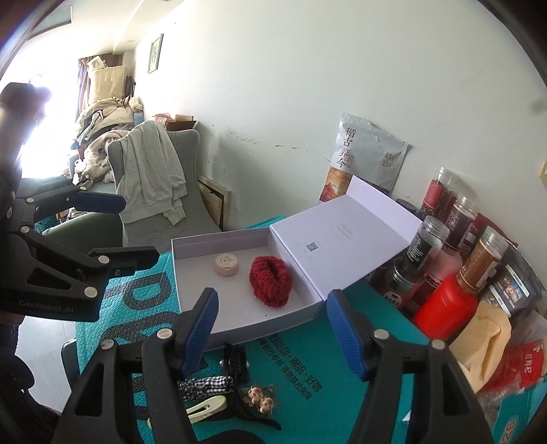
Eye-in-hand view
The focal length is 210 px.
Tell me the distance between the camera and the point at <415, 322>. Reply in plain English. Answer: The estimated depth of the point at <415, 322> from the camera is 32.7 cm.
the depth at the point at <245, 88>? Reply in plain English. Answer: In camera coordinates, the point at <245, 88> has a depth of 67.1 cm.
How far does the camera sit from the point at <302, 369>? Reply in plain English. Answer: The point at <302, 369> is at a depth of 26.8 cm.
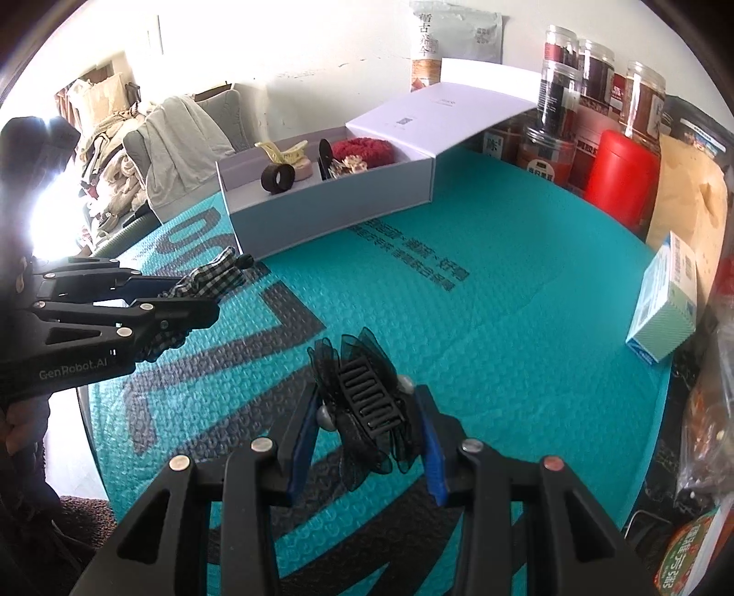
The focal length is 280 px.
Tell me the distance between the camera and the point at <534, 399>. Reply in plain English. Answer: The estimated depth of the point at <534, 399> from the camera is 14.9 cm.
the depth at the point at <426, 92>? Reply in plain English. Answer: In camera coordinates, the point at <426, 92> has a depth of 35.7 cm.
How far does the camera sit from the point at <233, 120>? Reply in plain English. Answer: The point at <233, 120> is at a depth of 72.5 cm.
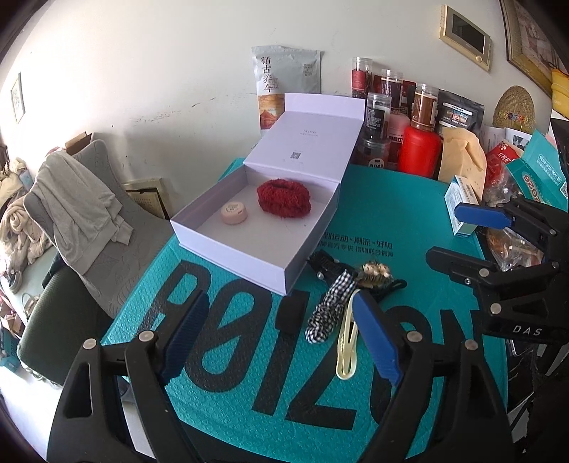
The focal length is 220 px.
Tell me the distance between the camera and the point at <136, 342>. Reply in plain English. Answer: The estimated depth of the point at <136, 342> from the camera is 6.4 cm.
the depth at the point at <264, 189>? Reply in plain English. Answer: In camera coordinates, the point at <264, 189> has a depth of 46.9 cm.
How far does the camera sit from the point at <207, 204>? Reply in plain English. Answer: The point at <207, 204> is at a depth of 47.6 cm.
